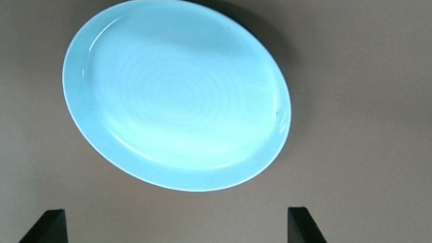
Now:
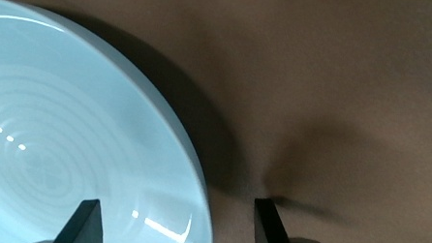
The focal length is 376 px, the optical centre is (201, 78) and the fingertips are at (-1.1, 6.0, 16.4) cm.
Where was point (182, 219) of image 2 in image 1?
[268, 97]
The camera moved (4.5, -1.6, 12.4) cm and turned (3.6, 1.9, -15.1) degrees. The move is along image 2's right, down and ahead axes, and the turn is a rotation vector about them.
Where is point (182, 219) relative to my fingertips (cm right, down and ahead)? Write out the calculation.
In image 1: (268, 97)
Lens distortion: small
With the camera's turn undone = (268, 97) rotated by (-3.6, -1.9, 15.1) degrees = (245, 136)
Shift in y = 136 - 219 = -83 px
Pixels from centre = 136 - 78 = 58 px
Depth = (focal length * move down - pixels from centre * move ahead) / shift = (376 * (-1.6) - 58 * 12.4) / (-83) = (-601.6 - 719.2) / (-83) = -1320.8 / (-83) = 15.9 cm
Right of the camera = (x - centre x) * depth / focal length = (182 - 201) * 15.9 / 376 = -0.8 cm
Down from the camera = (y - centre y) * depth / focal length = (219 - 78) * 15.9 / 376 = 6.0 cm
Offset = (right, down, depth) - fingertips = (-0.8, 6.0, 15.9) - (-1.1, 6.0, 16.4) = (0.3, 0.0, -0.5) cm
Would the fingertips close on that exact spot? yes
